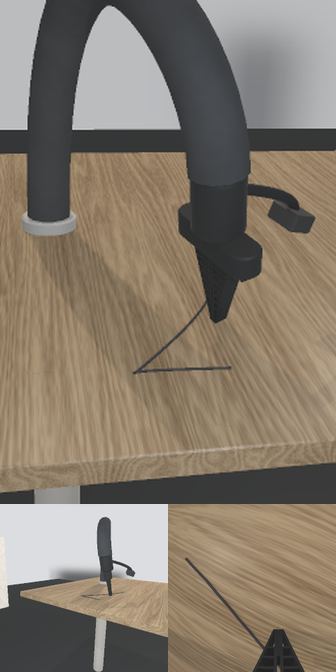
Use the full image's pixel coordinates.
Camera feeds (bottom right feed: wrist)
Query: Guess how far the point at (278, 585) is from the lens. Use centimeters. No need to be exact. Return JSON.
Result: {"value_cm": 12}
Query: If I'm looking through this camera, how far away is the point at (181, 537) (centimeters)? No need to be exact. Return JSON.
Result: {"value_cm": 15}
Query: Length of the straight line joining the point at (226, 588) and the point at (234, 532) (centimeters)? No need to be exact. Return JSON.
Result: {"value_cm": 6}
Query: how much deeper in the frame is the point at (192, 632) than the point at (282, 608)
Use centimeters. No need to be exact. Return JSON.
Result: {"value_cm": 6}
Query: i need the depth for the point at (284, 577)
Use centimeters. No need to be exact. Return JSON.
Result: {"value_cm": 12}
Query: I want to know how far the point at (234, 532) is from the camera. Use centimeters. No need to be exact. Return JSON.
Result: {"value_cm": 12}
